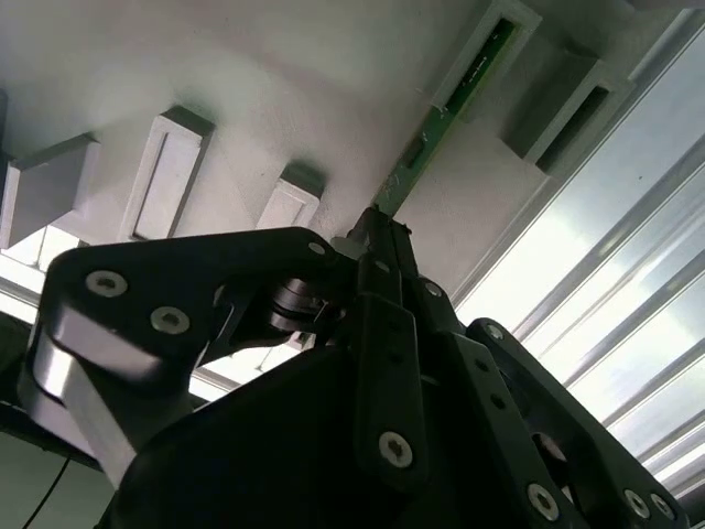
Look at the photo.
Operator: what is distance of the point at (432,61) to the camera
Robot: 149 mm.
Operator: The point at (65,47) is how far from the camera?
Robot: 152 mm.
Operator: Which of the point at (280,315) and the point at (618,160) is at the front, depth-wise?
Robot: The point at (280,315).
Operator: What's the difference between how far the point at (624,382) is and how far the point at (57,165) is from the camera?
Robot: 71 mm.
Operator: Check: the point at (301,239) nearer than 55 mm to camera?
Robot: No.
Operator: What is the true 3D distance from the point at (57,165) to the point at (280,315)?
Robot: 107 mm.
